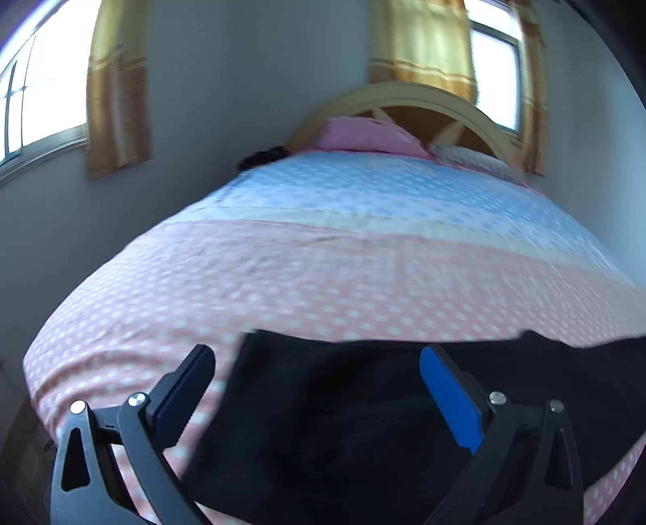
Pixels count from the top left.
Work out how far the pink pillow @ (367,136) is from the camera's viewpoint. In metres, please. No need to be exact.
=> 1.20 m
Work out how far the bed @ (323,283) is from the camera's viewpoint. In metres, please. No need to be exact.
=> 0.27 m
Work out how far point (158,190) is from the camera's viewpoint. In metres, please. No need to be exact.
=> 1.14 m
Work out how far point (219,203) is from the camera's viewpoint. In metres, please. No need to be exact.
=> 0.50 m
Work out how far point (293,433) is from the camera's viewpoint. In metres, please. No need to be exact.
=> 0.12 m
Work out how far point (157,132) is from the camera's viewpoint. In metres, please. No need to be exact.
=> 1.00 m
